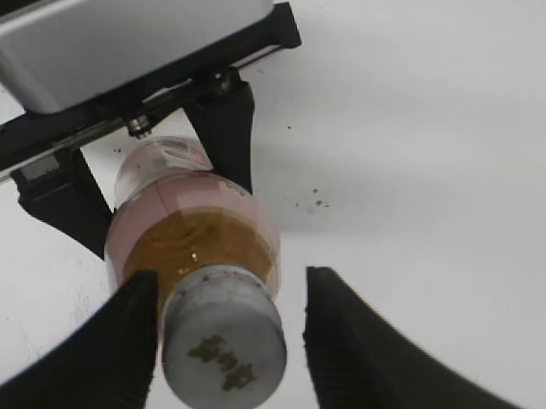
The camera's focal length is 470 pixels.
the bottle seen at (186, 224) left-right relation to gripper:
Left.
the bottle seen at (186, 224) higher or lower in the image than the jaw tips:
Higher.
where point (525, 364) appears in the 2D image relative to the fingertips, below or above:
Below.
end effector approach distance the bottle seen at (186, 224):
1 inch.
